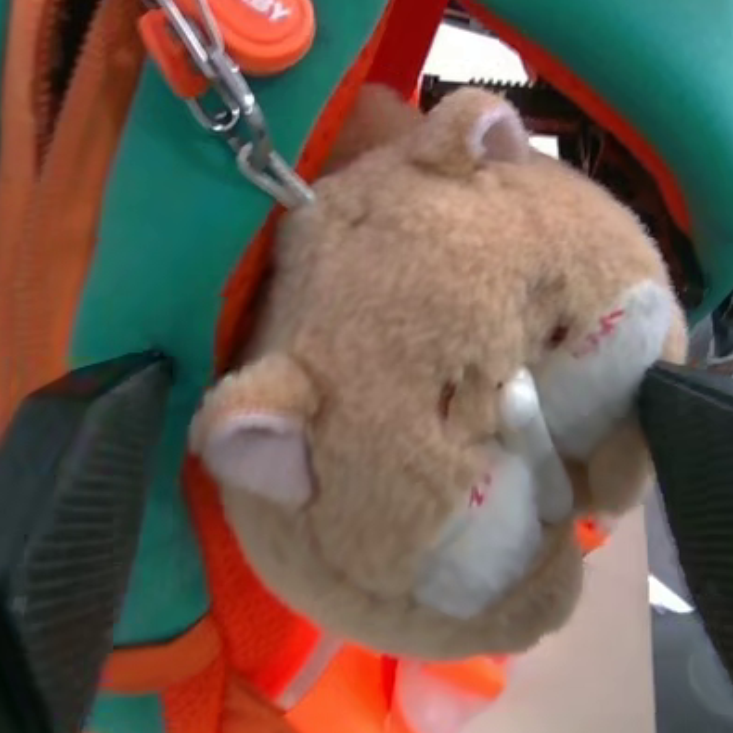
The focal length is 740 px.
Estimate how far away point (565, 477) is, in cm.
10.0
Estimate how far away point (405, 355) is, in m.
0.089
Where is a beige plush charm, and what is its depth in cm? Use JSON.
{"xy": [418, 424], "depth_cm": 8.9}
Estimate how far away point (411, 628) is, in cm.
9.9
